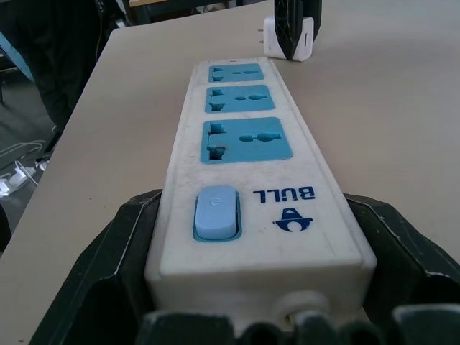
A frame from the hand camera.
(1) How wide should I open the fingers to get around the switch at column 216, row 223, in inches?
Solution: 0.4 in
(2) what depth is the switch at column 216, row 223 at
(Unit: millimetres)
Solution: 69 mm
